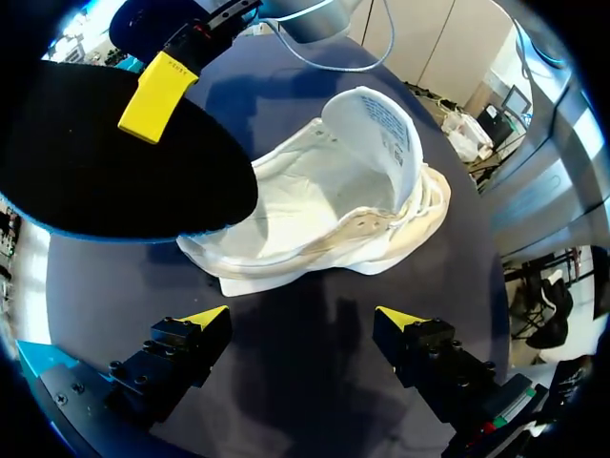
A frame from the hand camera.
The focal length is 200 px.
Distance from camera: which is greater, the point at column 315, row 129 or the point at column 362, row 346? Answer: point at column 362, row 346
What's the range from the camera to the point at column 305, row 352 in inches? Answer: 7.0
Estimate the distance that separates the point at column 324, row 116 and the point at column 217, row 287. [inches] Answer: 7.3
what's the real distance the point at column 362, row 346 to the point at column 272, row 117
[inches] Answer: 13.5
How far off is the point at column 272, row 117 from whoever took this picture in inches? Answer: 11.3
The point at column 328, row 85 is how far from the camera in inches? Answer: 13.3
